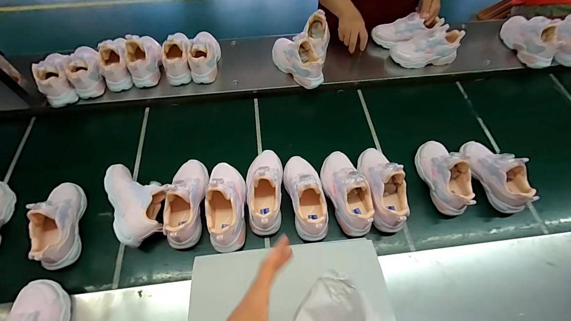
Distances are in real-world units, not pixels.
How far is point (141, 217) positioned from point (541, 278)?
0.815 m

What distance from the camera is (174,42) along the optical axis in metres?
0.760

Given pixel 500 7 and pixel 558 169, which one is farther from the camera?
pixel 500 7

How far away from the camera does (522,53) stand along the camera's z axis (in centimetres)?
85.7

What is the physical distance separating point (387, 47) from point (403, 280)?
679 mm

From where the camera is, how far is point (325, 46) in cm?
83.9

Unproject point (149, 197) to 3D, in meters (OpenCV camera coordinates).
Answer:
(-0.289, 0.078, 0.591)

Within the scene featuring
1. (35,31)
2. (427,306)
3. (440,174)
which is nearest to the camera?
(427,306)

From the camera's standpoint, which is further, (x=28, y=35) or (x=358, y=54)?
(x=28, y=35)

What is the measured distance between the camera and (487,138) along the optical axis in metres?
0.754

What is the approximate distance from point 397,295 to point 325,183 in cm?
27.1

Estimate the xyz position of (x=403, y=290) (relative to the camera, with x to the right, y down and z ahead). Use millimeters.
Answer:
(233, 258, 550)

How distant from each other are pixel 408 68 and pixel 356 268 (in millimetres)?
620

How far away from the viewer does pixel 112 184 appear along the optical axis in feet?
1.934

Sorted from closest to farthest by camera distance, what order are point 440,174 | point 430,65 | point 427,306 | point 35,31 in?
point 427,306, point 440,174, point 430,65, point 35,31

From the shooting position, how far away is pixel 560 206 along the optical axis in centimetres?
73.5

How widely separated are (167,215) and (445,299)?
0.575 meters

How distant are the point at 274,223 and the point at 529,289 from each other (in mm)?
514

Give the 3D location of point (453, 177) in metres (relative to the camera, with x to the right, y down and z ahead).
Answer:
(0.402, 0.040, 0.664)

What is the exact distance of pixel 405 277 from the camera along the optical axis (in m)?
0.560

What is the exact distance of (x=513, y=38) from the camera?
34.65 inches

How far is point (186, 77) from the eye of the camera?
2.612 feet

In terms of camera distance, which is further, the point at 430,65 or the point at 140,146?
the point at 430,65
